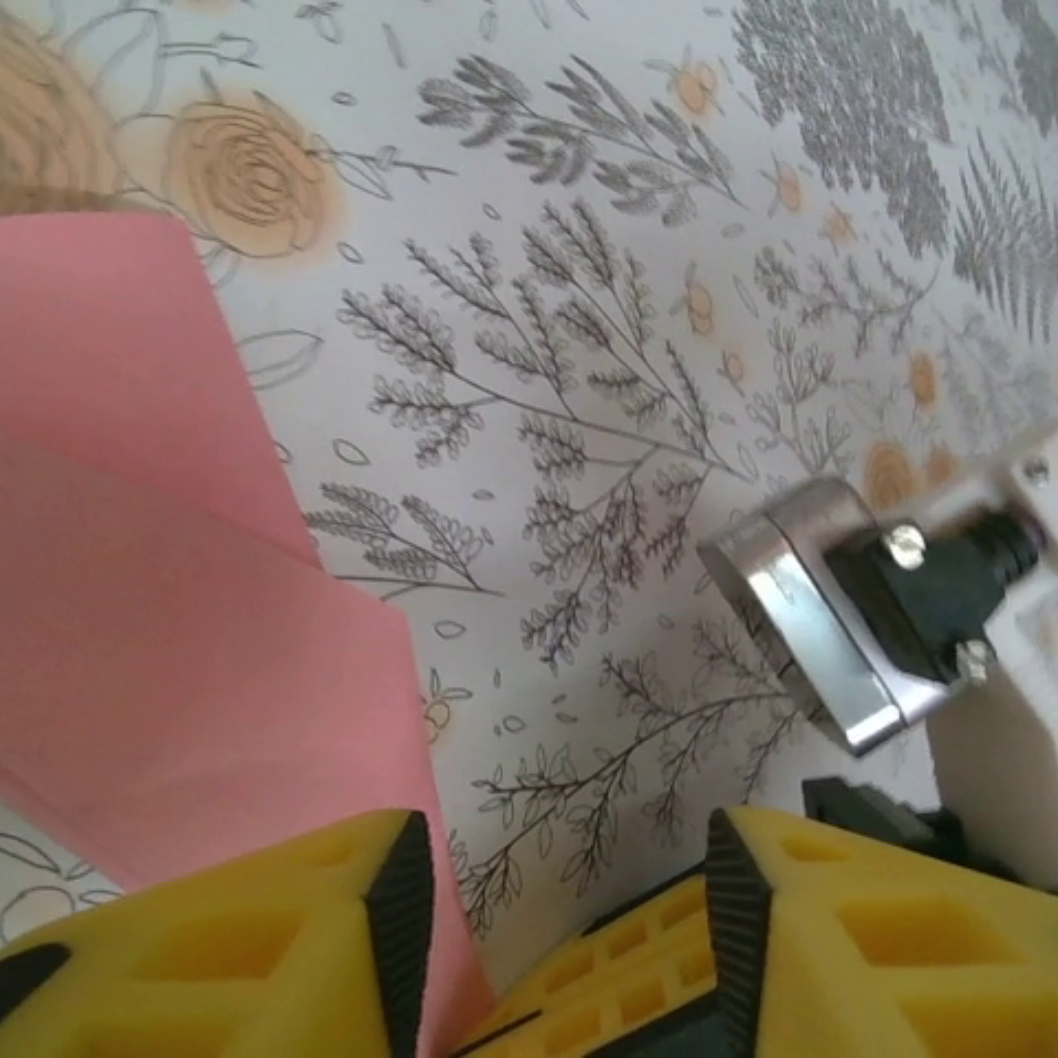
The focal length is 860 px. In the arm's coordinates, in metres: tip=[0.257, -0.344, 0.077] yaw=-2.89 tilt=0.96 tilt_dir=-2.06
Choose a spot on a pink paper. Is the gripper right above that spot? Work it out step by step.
Pink paper: pixel (84, 611)
Where the gripper would land: (309, 802)
Error right in the picture: about -0.035 m
Error up in the picture: about 0.029 m
Picture right, in the arm's axes = (cos(yaw), sin(yaw)) = (cos(-2.89), sin(-2.89)) = (-0.969, -0.249)
Picture up, in the arm's axes = (-sin(yaw), cos(yaw)) = (0.249, -0.969)
Move = error right * picture right + error up * picture up = -0.035 * (-0.969, -0.249) + 0.029 * (0.249, -0.969) = (0.041, -0.019) m
New position = tip + move = (0.257, -0.344) + (0.041, -0.019) = (0.298, -0.363) m
Length of the move = sqrt(0.041^2 + (-0.019)^2) = 0.045 m
Lined up (within 0.02 m)? 0.045 >= 0.02, so no
